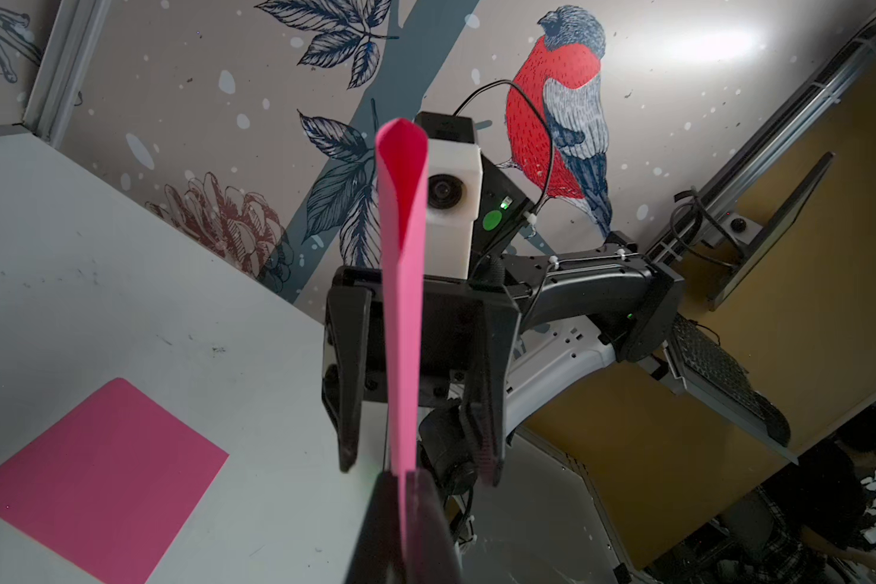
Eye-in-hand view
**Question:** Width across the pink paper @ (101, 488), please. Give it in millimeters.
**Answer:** 144

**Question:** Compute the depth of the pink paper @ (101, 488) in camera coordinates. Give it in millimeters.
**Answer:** 350

